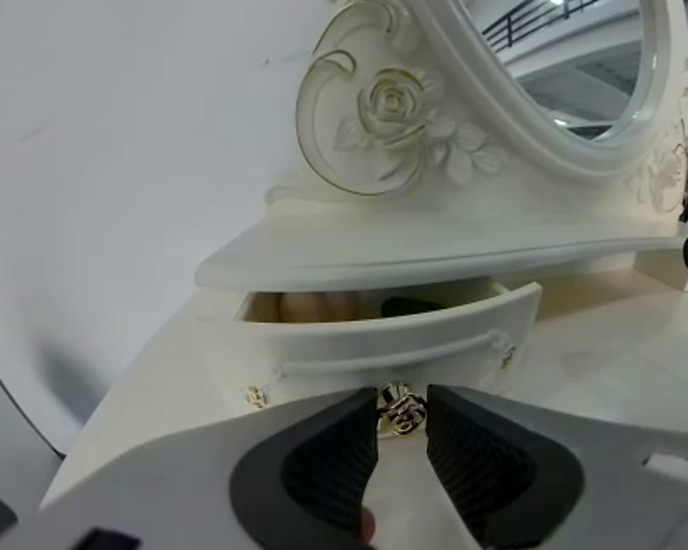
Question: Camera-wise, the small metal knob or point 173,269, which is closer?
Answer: small metal knob

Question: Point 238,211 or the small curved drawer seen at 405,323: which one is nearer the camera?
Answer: small curved drawer seen at 405,323

